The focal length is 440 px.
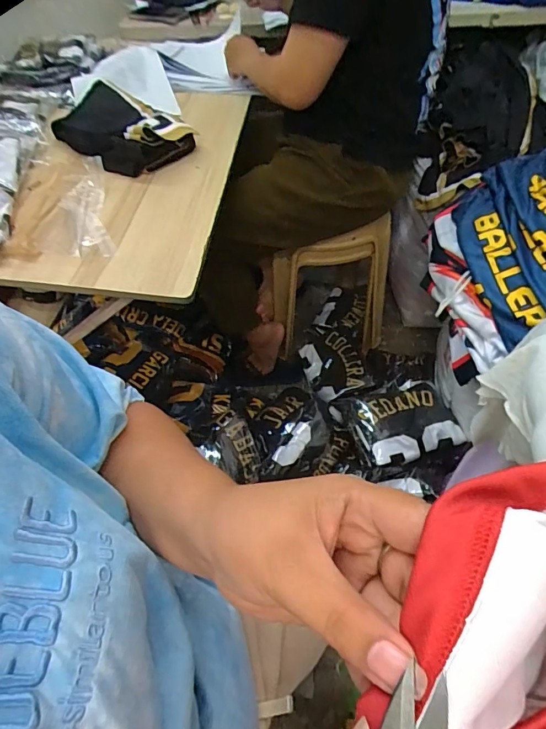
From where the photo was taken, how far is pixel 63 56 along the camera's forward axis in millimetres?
1001

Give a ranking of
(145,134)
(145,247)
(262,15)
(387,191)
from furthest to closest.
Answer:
(262,15) > (387,191) > (145,134) > (145,247)

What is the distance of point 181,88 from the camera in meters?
1.03

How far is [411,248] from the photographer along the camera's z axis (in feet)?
4.08

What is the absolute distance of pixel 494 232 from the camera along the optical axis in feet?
2.70

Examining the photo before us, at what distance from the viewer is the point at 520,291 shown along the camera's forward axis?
760 mm

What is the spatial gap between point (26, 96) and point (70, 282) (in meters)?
0.58

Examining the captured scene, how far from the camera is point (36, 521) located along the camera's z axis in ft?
0.69

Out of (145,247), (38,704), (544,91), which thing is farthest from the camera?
(544,91)

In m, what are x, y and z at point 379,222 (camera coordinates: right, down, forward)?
(0.242, -0.323, 1.001)

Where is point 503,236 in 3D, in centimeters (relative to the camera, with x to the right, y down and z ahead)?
(42.6, -23.7, 81.0)

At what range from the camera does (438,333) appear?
4.550ft

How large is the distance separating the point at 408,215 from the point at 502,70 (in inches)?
15.72

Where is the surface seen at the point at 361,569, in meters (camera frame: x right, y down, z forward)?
(0.039, 0.091, 0.195)

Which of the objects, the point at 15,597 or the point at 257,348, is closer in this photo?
the point at 15,597

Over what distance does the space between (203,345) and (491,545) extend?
1219mm

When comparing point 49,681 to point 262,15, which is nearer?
point 49,681

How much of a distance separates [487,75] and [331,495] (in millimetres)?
1241

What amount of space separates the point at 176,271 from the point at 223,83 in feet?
2.27

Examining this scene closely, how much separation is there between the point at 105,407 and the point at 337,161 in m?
0.73

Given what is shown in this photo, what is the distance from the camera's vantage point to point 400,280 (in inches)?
54.89

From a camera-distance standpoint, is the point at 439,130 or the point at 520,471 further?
the point at 439,130

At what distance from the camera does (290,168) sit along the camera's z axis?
912 millimetres
